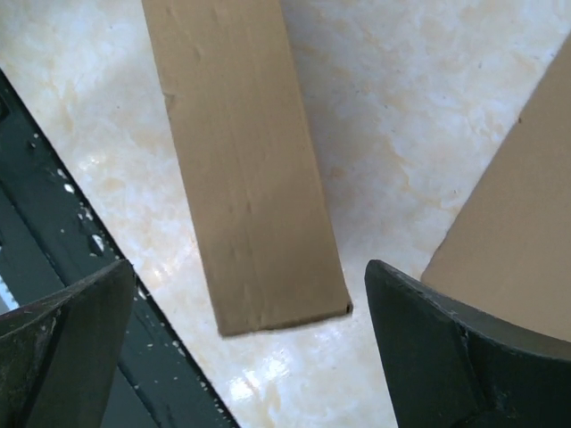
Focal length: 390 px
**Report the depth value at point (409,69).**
13.5 inches

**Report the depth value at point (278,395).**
14.0 inches

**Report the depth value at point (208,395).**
14.1 inches

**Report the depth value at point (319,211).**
6.4 inches

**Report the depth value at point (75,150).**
14.4 inches

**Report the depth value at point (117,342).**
5.0 inches

